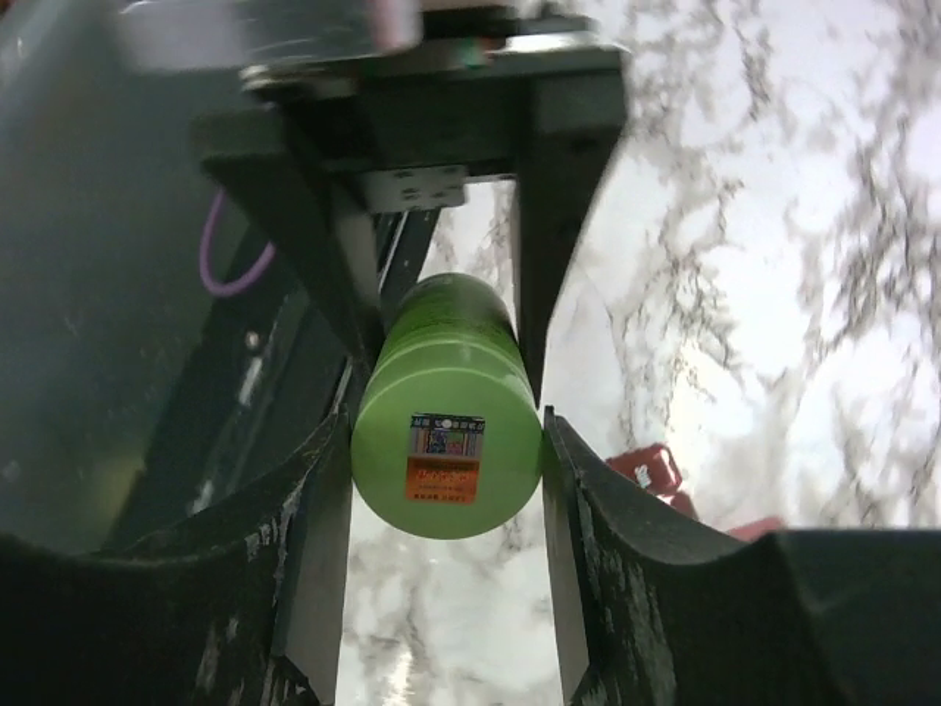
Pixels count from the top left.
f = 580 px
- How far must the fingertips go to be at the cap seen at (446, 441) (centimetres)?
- 0.7 centimetres
